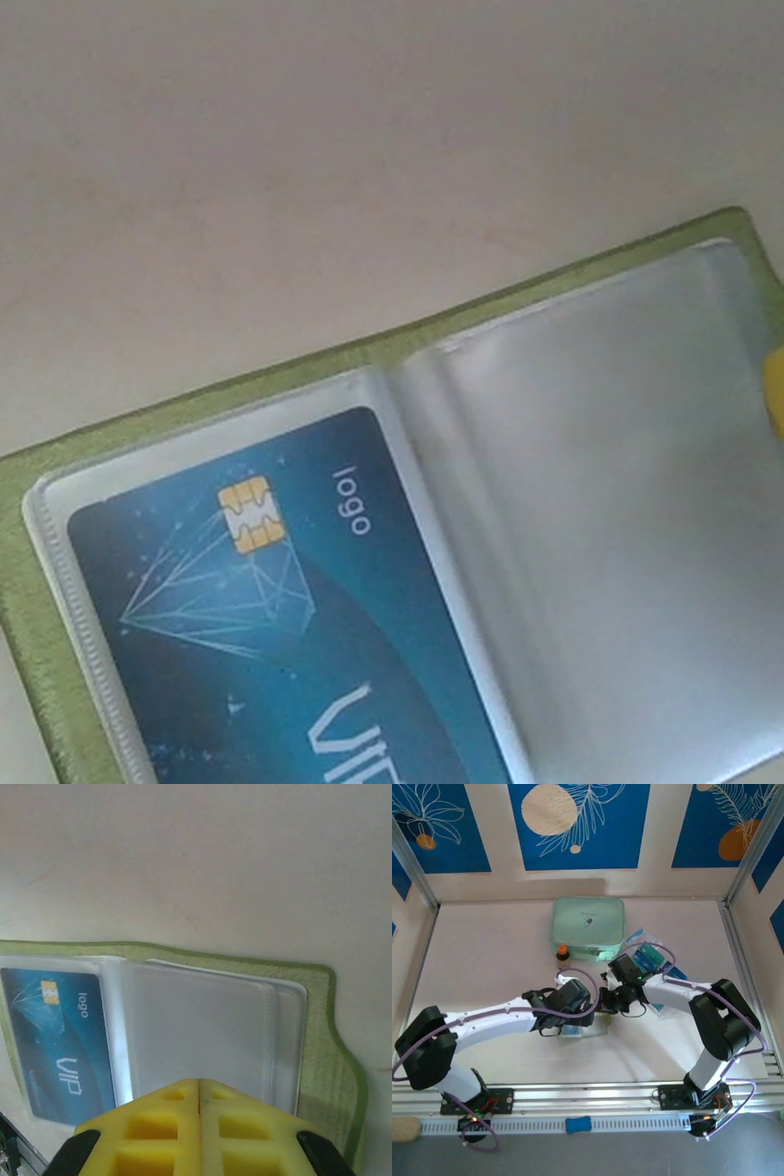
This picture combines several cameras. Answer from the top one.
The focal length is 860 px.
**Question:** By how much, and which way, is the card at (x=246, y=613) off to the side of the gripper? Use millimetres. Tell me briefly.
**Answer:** Approximately 27 millimetres to the left.

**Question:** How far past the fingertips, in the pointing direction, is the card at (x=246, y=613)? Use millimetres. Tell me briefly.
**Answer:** Roughly 41 millimetres ahead of the tips.

